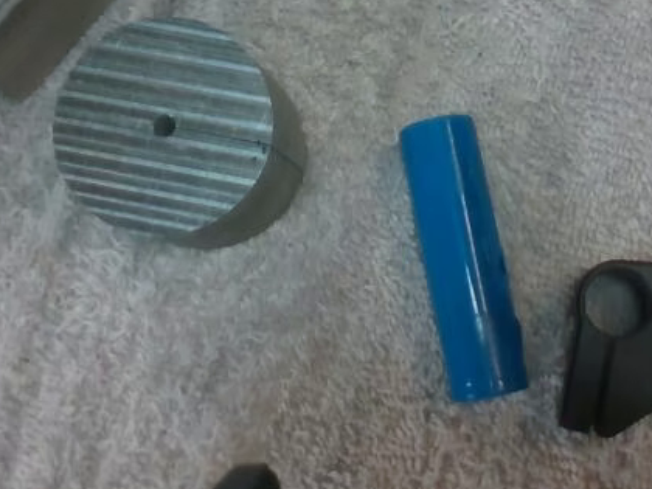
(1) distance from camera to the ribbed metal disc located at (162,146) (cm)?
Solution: From the viewpoint of this photo, the ribbed metal disc located at (162,146) is 20.5 cm away.
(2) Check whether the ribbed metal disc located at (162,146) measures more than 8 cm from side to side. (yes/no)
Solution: no
